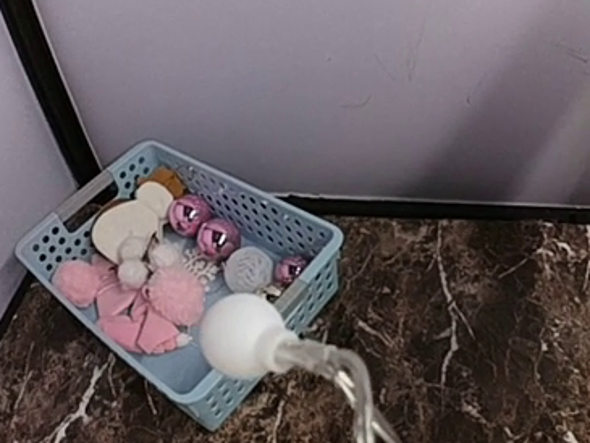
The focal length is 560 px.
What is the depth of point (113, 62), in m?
0.614
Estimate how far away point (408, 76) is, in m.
0.582
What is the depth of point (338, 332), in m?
0.514
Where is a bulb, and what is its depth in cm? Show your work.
Location: (241, 327)
Opposite edges: (248, 295), (248, 377)
Size in pixels = 377 − 295 = 82 px
Real size ≈ 1.5 cm
Depth = focal length × real size ÷ size in pixels = 560 × 1.5 ÷ 82 = 10.2 cm
